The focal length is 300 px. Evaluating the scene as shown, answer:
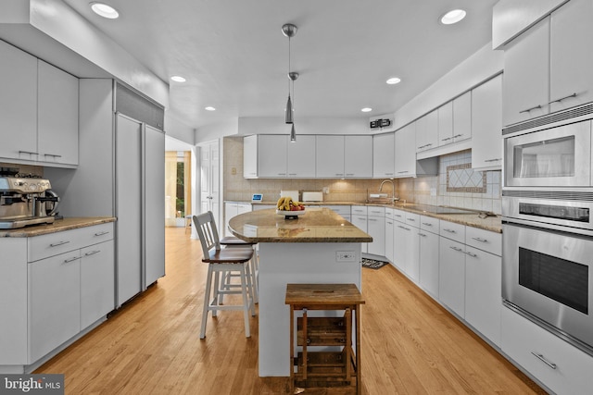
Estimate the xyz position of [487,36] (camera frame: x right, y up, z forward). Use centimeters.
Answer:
(161, 135, 255)

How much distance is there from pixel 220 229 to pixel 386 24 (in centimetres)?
481

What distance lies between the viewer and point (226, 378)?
1898 mm

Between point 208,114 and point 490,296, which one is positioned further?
point 208,114

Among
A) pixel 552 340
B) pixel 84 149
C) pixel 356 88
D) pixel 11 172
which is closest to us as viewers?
pixel 552 340

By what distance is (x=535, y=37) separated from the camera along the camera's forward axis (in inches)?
71.7

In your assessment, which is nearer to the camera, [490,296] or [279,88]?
[490,296]

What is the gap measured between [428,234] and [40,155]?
12.0ft

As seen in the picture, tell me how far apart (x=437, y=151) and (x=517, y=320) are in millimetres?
2264

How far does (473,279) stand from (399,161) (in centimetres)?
284

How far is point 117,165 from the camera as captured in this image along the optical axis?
288cm

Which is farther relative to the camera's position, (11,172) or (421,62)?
(421,62)

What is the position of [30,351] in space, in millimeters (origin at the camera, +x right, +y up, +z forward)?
(-1676, -968, 1909)

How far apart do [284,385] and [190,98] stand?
3.99 meters

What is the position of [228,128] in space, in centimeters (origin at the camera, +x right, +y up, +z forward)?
(-133, 136, 593)

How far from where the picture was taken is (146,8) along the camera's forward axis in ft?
7.26

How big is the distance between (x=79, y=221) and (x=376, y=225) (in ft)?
13.0

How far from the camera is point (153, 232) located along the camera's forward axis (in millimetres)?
3525

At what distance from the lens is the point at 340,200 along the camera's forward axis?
5.93m

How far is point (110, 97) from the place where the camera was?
2.83 metres

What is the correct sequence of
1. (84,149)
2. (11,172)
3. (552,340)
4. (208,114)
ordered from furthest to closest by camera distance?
(208,114) → (84,149) → (11,172) → (552,340)

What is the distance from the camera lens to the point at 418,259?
3602mm

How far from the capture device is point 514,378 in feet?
6.27
